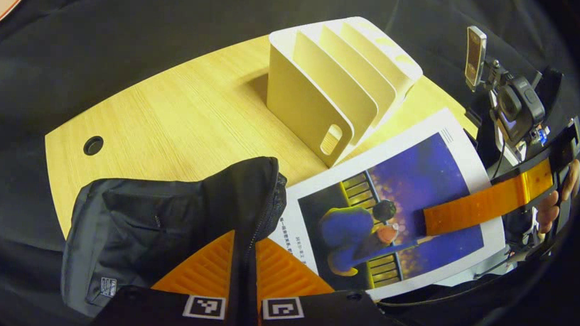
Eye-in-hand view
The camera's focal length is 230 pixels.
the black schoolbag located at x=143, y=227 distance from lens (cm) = 29
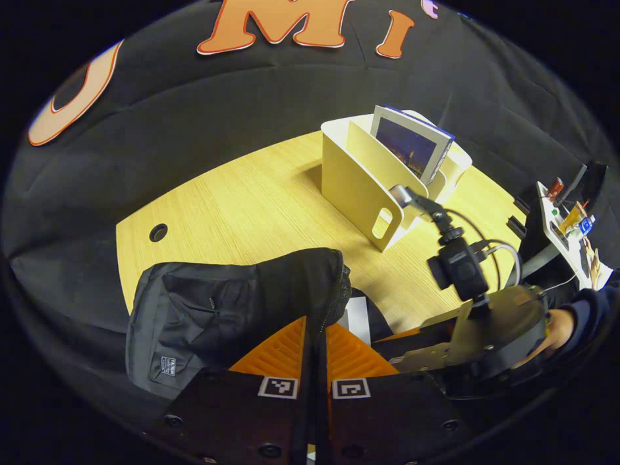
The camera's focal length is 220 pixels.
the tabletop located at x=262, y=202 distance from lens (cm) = 49
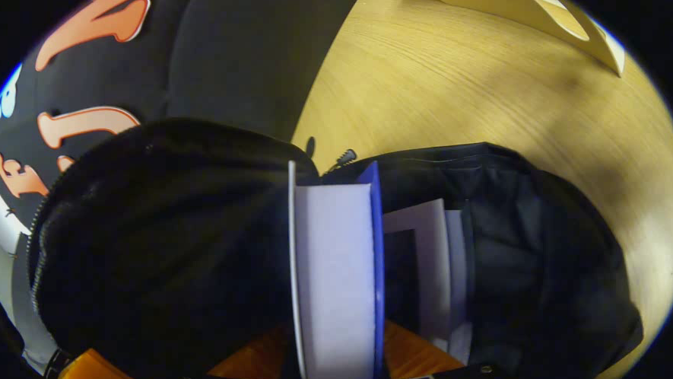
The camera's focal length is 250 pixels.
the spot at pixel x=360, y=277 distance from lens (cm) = 9
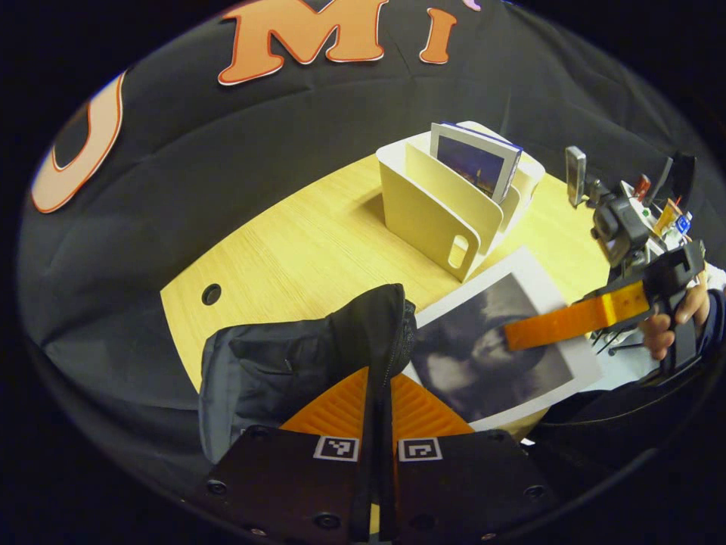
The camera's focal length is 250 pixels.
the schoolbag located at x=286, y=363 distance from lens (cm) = 33
